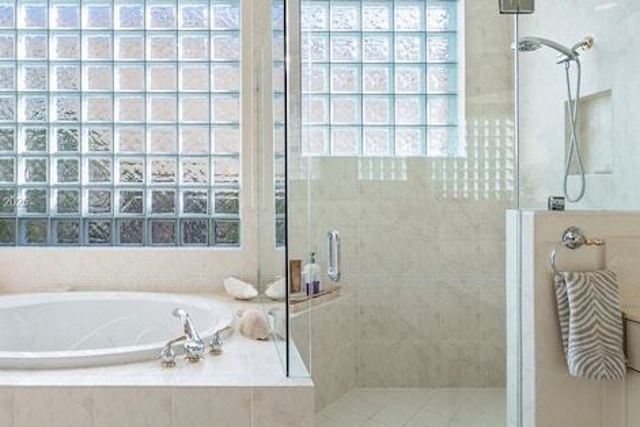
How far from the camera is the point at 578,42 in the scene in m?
1.85

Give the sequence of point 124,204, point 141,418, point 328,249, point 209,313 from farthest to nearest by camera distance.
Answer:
1. point 124,204
2. point 209,313
3. point 328,249
4. point 141,418

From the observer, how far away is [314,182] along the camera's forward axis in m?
1.81

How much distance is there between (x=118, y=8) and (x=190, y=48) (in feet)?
1.65

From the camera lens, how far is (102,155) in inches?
114

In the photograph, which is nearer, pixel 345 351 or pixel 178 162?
pixel 345 351

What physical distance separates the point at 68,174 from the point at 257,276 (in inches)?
52.5

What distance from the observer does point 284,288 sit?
1679mm

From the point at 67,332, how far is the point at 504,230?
7.16ft

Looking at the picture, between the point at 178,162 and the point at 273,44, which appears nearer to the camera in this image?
the point at 273,44

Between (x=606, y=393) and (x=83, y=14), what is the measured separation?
326 cm

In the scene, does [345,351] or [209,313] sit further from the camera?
[209,313]

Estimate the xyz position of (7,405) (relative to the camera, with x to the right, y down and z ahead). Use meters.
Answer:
(-0.98, 0.60, 1.48)

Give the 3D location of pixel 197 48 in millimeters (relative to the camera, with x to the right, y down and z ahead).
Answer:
(-759, -1023, 2931)

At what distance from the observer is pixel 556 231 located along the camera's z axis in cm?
177

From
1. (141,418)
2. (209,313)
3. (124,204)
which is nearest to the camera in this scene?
(141,418)

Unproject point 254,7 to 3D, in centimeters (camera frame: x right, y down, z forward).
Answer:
(-37, -116, 269)

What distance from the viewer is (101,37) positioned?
2882 mm

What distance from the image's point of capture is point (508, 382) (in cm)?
186

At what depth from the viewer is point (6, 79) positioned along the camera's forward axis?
9.27 feet

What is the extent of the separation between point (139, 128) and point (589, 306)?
99.0 inches

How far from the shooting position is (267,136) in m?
2.46

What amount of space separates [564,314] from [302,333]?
2.98ft
